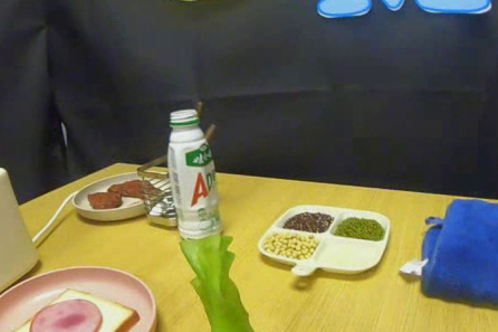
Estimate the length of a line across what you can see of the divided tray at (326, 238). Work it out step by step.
Physical size ≈ 17.4 cm
Edge pixels: (259, 241), (389, 241)
Size in the image = 389 - 259 = 130 px
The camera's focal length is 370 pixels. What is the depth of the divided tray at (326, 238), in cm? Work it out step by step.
Depth = focal length * physical size / size in the image = 370 * 17.4 / 130 = 49.5 cm
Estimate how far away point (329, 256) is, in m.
0.44
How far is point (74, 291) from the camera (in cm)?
36.6
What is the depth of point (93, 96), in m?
0.97
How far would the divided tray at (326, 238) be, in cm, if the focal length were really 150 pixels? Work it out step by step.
Depth = focal length * physical size / size in the image = 150 * 17.4 / 130 = 20.1 cm
